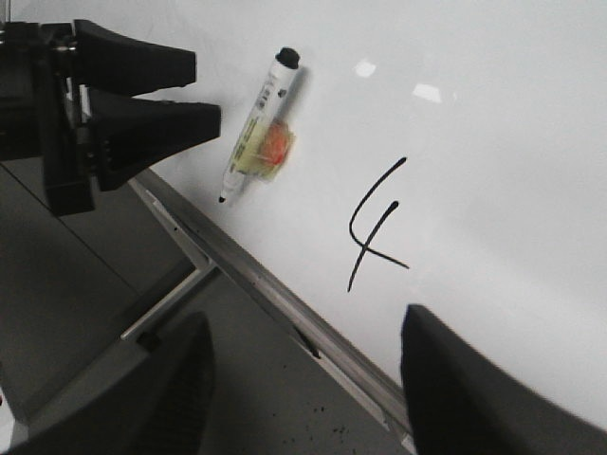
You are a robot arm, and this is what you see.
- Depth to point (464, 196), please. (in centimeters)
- About 24.5 cm.
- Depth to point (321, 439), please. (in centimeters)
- About 110.0 cm.
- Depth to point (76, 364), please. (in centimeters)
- About 133.7 cm.
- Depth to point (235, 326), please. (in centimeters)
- About 131.2 cm.
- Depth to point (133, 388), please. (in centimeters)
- About 7.9 cm.
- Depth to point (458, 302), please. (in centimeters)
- About 25.3 cm.
